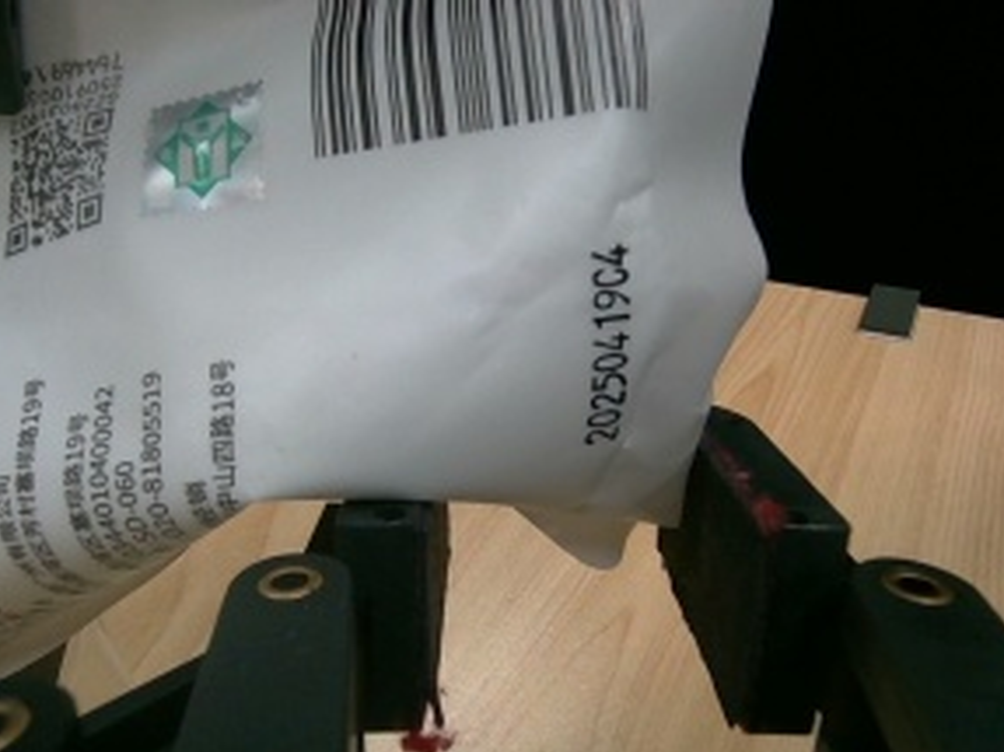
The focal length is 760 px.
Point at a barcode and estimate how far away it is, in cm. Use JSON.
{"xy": [393, 43], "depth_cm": 7.0}
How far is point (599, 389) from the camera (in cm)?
7.1
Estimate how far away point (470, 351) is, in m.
0.068
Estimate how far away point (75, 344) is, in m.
0.074
